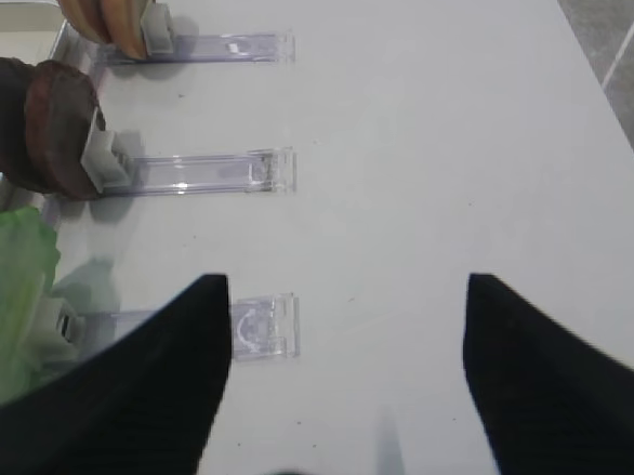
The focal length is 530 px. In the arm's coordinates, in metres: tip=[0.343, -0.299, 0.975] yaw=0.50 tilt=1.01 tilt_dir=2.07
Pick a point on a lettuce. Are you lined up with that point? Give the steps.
Lettuce: pixel (22, 290)
Where the gripper would land if it went straight down: (342, 463)
Offset right in the image ≈ -0.147 m
Offset up in the image ≈ 0.059 m
Image right, in the arm's axes = (cos(yaw), sin(yaw)) = (cos(0.50), sin(0.50)) = (0.878, 0.479)
Image up, in the arm's axes = (-sin(yaw), cos(yaw)) = (-0.479, 0.878)
Move = offset right * image right + offset up * image up = -0.147 * (0.878, 0.479) + 0.059 * (-0.479, 0.878) = (-0.157, -0.019) m
Target = tip + move = (0.343, -0.299) + (-0.157, -0.019) = (0.186, -0.318) m
Length of the move = sqrt((-0.157)^2 + (-0.019)^2) = 0.158 m
Lined up (within 0.02 m)? 0.158 >= 0.02, so no
